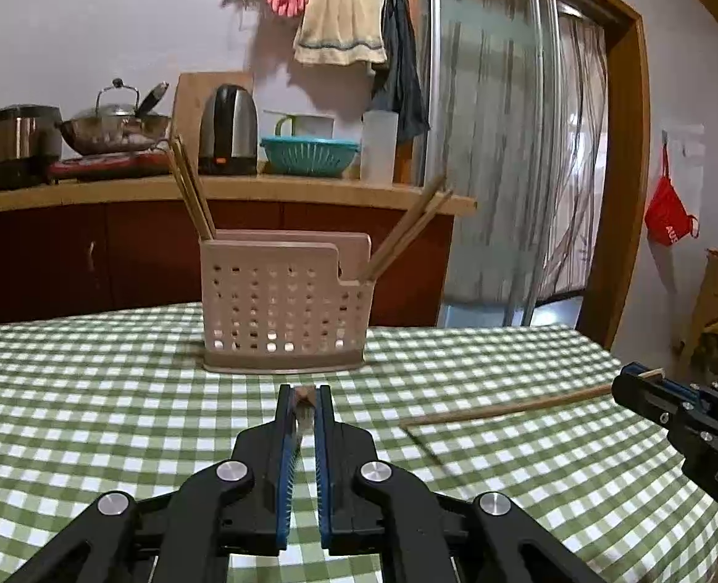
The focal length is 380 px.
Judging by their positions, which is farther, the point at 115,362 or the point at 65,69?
the point at 65,69

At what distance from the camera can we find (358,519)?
0.067 m

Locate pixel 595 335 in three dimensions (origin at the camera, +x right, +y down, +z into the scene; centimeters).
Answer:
(144.1, 24.5, 196.9)

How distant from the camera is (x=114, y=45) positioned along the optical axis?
925 mm

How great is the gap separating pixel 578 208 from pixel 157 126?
2095mm

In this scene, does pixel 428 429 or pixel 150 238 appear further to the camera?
pixel 150 238

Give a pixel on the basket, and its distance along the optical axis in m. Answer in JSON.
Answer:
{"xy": [284, 307], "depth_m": 0.382}

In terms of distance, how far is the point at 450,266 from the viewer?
1801 mm

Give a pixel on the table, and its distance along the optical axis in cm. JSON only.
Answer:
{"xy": [59, 400], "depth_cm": 28.1}

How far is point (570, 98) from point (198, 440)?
2263 millimetres

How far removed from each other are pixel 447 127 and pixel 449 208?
3.317ft

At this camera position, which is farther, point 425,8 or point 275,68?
point 425,8

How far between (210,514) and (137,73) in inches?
55.91

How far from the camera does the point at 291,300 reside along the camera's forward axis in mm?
383

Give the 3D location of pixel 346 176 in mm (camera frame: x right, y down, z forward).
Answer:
(-36, -377, 1206)

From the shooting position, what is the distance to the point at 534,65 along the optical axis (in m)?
1.477

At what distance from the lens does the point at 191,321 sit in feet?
1.682

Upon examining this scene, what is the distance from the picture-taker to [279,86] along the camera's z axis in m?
1.136

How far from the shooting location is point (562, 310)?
84.36 inches
